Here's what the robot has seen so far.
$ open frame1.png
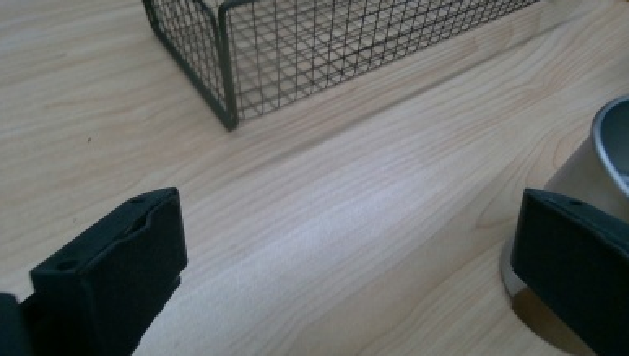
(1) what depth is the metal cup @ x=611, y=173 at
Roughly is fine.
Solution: In camera coordinates, the metal cup @ x=611, y=173 has a depth of 109 mm.
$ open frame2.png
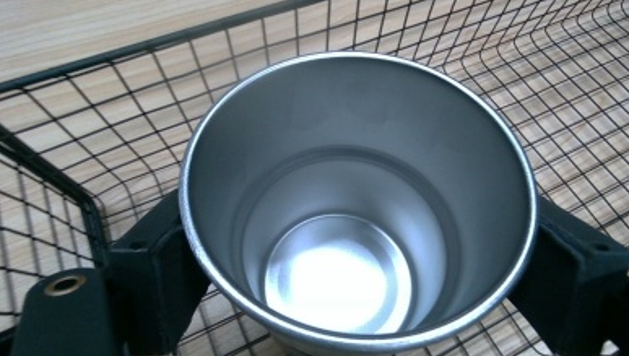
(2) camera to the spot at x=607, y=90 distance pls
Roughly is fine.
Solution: The distance from the camera to the spot at x=607, y=90 is 206 mm.
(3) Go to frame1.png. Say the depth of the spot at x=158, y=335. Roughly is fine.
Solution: The camera is separated from the spot at x=158, y=335 by 150 mm.
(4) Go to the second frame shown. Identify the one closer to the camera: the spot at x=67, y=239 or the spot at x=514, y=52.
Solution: In the depth comparison of the spot at x=67, y=239 and the spot at x=514, y=52, the closer one is the spot at x=67, y=239.
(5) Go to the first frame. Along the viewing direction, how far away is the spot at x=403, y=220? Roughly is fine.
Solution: Measured from the camera, the spot at x=403, y=220 is 192 mm away.
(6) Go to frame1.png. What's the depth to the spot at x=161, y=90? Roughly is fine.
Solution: The spot at x=161, y=90 sits 249 mm from the camera.
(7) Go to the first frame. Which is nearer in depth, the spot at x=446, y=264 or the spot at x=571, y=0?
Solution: When the spot at x=446, y=264 and the spot at x=571, y=0 are compared by distance to the camera, the closer is the spot at x=446, y=264.
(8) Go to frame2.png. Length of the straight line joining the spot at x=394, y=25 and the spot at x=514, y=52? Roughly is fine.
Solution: The spot at x=514, y=52 lies at a distance from the spot at x=394, y=25 of about 76 mm.
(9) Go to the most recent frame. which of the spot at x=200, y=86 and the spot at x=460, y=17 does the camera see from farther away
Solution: Of the spot at x=200, y=86 and the spot at x=460, y=17, the camera is farther from the spot at x=460, y=17.
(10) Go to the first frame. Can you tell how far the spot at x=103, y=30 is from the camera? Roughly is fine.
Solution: The camera is separated from the spot at x=103, y=30 by 293 mm.
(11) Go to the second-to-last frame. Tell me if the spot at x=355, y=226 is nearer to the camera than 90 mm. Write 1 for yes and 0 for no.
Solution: 0
